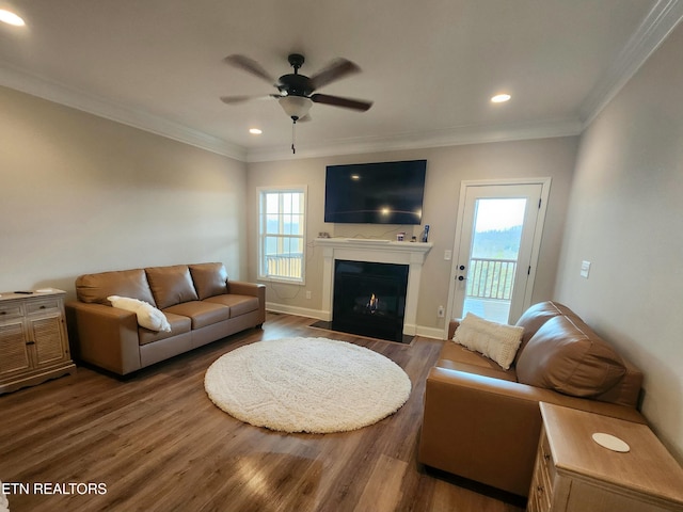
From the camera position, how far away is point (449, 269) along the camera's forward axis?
3.60 meters

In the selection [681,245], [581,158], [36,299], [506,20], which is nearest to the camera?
[681,245]

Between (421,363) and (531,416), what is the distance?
1.74 metres

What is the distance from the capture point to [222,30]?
1.82m

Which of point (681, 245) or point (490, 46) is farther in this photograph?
point (490, 46)

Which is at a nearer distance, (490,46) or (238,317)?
(490,46)

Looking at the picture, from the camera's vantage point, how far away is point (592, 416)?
1.22m

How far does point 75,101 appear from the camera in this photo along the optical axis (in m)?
2.73

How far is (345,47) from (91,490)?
306 centimetres

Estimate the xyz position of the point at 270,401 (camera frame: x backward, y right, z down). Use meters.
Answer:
(-2.23, -0.57, 1.18)

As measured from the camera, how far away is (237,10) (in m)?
1.64

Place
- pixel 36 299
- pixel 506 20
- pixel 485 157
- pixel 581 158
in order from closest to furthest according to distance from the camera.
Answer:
pixel 506 20 → pixel 36 299 → pixel 581 158 → pixel 485 157

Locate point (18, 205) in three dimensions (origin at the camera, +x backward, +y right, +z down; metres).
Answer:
(-2.47, -2.89, -0.45)

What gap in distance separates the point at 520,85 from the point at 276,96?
2.03 m

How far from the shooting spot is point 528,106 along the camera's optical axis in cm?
269

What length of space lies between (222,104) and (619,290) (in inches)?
146

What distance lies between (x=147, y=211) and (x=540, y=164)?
4.71 metres

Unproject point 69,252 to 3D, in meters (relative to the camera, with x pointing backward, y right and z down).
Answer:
(-2.81, -2.77, -0.04)

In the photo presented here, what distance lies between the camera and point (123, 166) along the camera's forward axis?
125 inches

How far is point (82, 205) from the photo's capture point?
2.88 meters

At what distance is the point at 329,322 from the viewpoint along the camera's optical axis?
4340 millimetres

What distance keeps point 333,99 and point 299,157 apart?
237cm

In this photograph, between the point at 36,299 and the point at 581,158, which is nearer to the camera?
the point at 36,299
